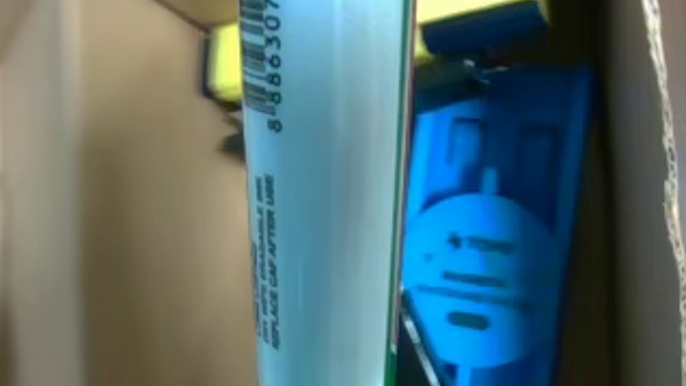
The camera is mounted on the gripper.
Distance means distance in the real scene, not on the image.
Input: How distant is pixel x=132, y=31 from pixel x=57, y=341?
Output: My estimate is 9.2 cm.
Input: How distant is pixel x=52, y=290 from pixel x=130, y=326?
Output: My estimate is 2.6 cm.
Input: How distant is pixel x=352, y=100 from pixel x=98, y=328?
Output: My estimate is 14.0 cm.
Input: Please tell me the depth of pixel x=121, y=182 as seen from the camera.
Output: That's 19.4 cm.
